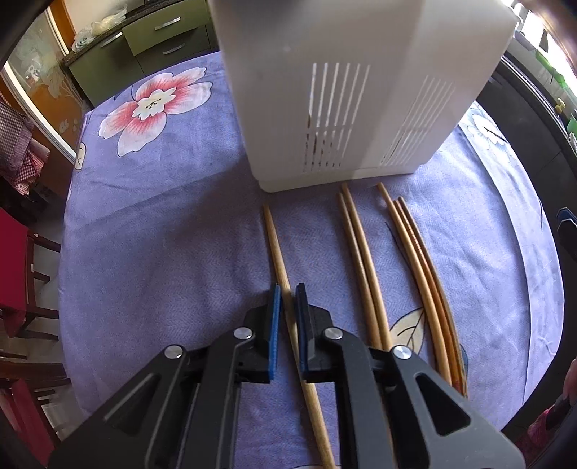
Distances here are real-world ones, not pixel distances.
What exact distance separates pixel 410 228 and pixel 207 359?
0.473 ft

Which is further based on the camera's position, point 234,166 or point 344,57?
point 234,166

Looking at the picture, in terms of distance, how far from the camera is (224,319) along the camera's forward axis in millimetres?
123

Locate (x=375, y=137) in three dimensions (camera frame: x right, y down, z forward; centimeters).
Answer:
(4.9, -5.4, 10.6)

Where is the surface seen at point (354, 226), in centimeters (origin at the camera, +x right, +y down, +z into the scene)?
(4.4, -0.7, 14.0)

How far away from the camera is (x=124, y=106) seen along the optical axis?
0.676 feet

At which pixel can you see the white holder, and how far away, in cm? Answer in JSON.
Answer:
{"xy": [360, 90], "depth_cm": 7.4}

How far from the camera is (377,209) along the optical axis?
14.6 cm

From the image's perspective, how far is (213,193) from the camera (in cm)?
15.1

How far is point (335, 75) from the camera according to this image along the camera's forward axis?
0.07 m

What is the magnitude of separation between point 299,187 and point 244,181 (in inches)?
1.57

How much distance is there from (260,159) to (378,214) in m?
0.09

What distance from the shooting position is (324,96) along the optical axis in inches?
3.00

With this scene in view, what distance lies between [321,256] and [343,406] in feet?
0.31

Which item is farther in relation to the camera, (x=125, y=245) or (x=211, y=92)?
(x=211, y=92)

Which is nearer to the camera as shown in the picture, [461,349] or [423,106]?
[423,106]

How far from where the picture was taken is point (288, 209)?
0.15 metres

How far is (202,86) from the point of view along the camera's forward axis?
202 millimetres
